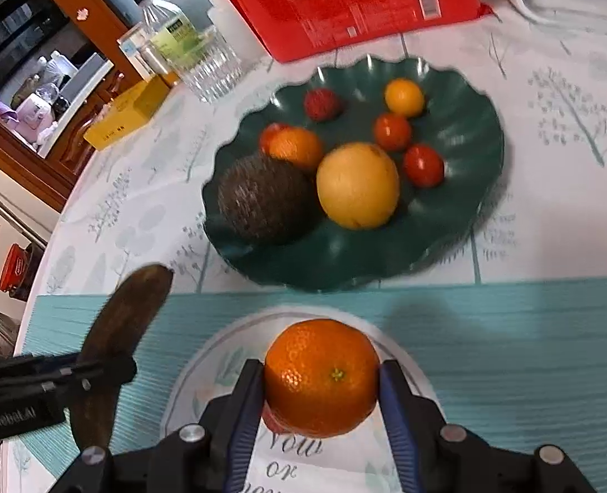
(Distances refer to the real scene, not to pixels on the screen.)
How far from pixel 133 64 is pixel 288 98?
0.475 meters

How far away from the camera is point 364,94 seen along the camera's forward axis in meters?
0.293

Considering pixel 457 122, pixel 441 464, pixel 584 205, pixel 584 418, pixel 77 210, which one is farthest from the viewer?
pixel 77 210

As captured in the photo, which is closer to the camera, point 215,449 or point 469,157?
point 215,449

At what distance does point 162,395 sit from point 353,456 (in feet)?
0.519

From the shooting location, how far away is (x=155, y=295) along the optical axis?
188mm

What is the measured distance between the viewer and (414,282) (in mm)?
196

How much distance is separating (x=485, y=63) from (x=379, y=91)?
118 millimetres

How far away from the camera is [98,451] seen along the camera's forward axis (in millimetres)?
64

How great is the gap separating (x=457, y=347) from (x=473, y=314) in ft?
0.069

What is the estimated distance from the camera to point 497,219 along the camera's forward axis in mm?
192

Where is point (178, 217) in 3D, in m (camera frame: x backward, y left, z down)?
(-0.332, 0.128, -0.032)

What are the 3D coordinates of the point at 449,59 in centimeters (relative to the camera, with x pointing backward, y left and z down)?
(-29.1, -14.6, -19.9)

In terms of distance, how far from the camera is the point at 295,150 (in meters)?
0.242

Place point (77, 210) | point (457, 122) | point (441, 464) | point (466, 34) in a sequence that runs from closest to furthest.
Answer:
point (441, 464)
point (457, 122)
point (466, 34)
point (77, 210)

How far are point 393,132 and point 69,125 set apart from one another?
5.033ft

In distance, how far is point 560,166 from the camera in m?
0.187

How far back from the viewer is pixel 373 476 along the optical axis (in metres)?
0.149

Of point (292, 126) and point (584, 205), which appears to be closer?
point (584, 205)

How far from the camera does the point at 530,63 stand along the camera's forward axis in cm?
24.6

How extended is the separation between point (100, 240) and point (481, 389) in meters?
0.448

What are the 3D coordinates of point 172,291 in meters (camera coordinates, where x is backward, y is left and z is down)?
(-0.283, 0.116, 0.038)

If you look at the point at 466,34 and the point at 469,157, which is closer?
the point at 469,157
